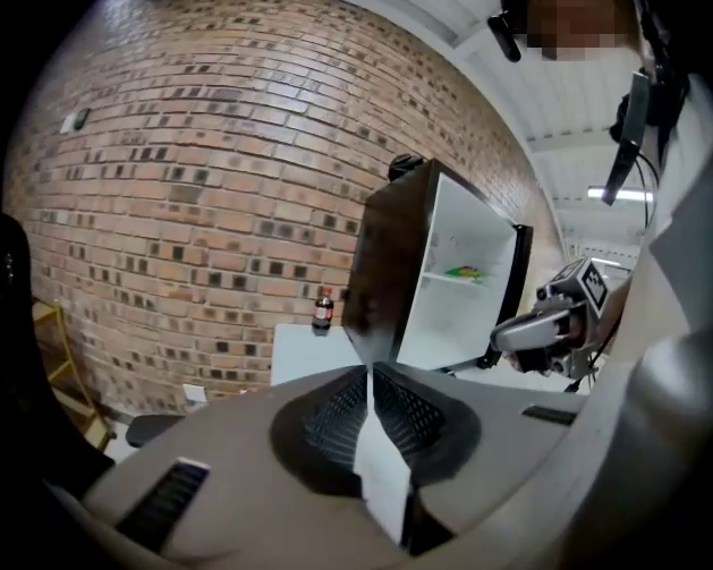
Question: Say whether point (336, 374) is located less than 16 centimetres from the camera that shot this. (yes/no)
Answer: Yes

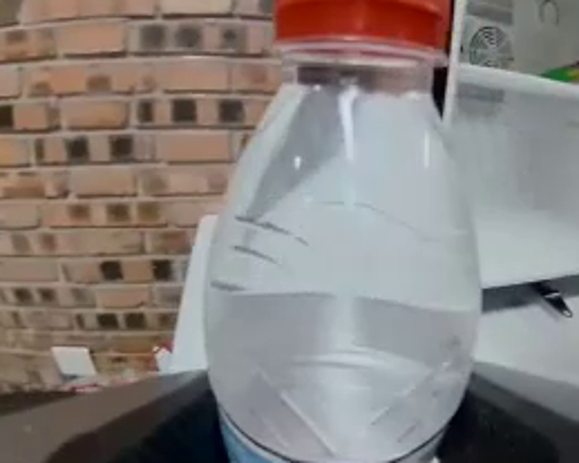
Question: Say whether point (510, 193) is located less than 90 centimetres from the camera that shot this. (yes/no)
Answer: Yes

